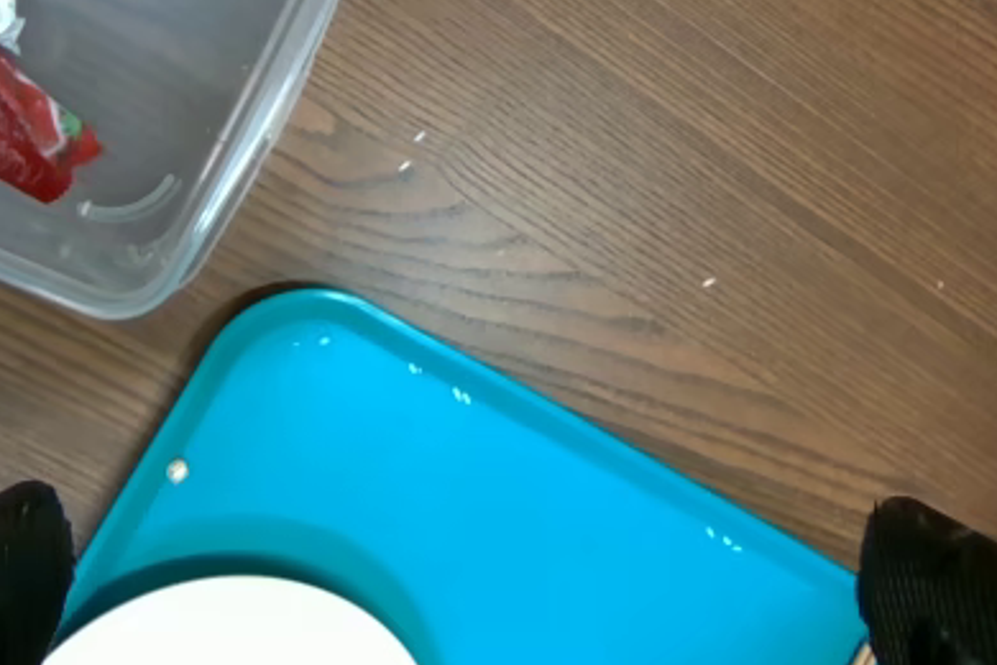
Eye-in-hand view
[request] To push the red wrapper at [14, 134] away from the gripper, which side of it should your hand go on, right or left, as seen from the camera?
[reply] right
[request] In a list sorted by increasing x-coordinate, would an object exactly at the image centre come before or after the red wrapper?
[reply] after
